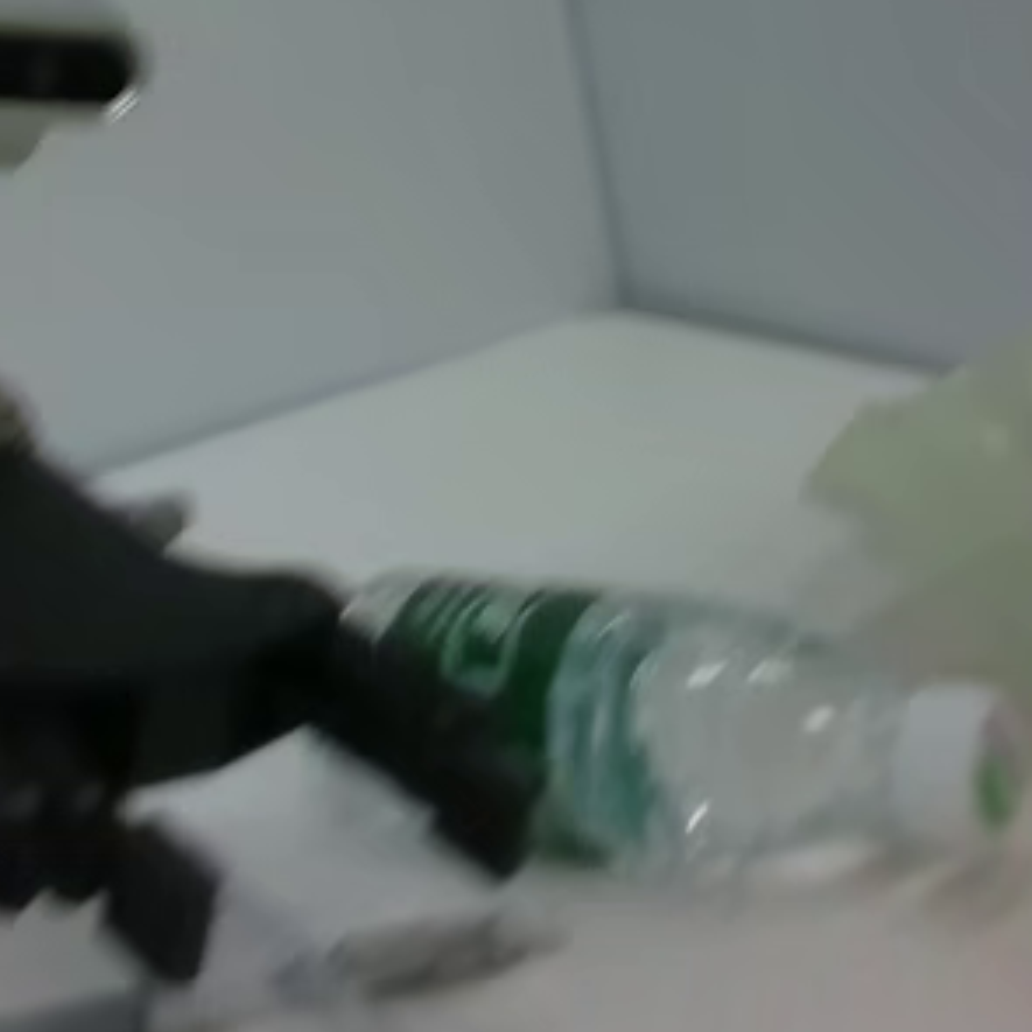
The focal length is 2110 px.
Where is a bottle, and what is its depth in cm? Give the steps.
Location: (711, 743)
Endpoints: (668, 876), (693, 601)
Apparent size = sqrt((693 - 668)^2 + (876 - 601)^2) = 276 px
Physical size: about 6.2 cm
Distance = focal length * physical size / apparent size = 2110 * 6.2 / 276 = 47.4 cm
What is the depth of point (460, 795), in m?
0.407
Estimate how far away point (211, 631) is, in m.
0.412
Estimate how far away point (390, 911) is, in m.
0.504
